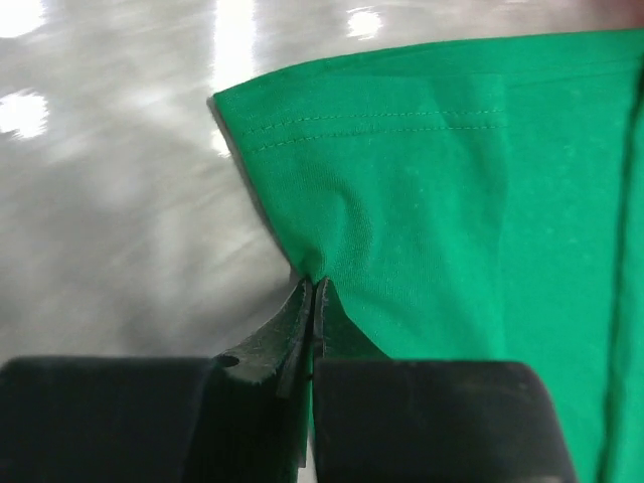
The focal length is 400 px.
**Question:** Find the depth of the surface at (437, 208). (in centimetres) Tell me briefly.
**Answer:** The z-distance from the camera to the surface at (437, 208) is 16.2 cm.

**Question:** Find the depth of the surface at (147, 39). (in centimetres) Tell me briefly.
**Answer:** The z-distance from the camera to the surface at (147, 39) is 11.5 cm.

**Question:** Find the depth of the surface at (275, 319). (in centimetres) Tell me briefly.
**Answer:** The z-distance from the camera to the surface at (275, 319) is 10.2 cm.

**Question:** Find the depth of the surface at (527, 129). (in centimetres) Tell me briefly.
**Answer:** The z-distance from the camera to the surface at (527, 129) is 18.0 cm.

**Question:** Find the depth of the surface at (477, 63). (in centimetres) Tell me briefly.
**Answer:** The z-distance from the camera to the surface at (477, 63) is 16.2 cm.

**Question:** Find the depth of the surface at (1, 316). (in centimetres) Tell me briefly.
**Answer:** The z-distance from the camera to the surface at (1, 316) is 11.3 cm.

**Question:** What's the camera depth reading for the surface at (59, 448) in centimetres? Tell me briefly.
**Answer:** The surface at (59, 448) has a depth from the camera of 3.0 cm.

